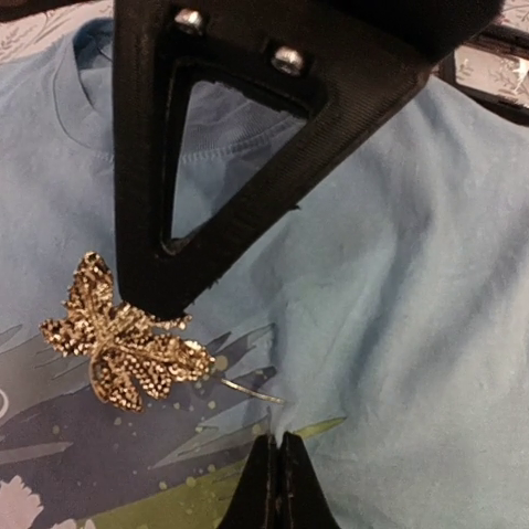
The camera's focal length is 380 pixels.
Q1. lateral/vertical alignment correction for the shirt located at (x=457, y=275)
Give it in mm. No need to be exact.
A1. Right 62 mm, up 30 mm

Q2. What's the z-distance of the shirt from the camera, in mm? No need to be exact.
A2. 121 mm

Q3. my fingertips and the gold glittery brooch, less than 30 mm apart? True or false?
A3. False

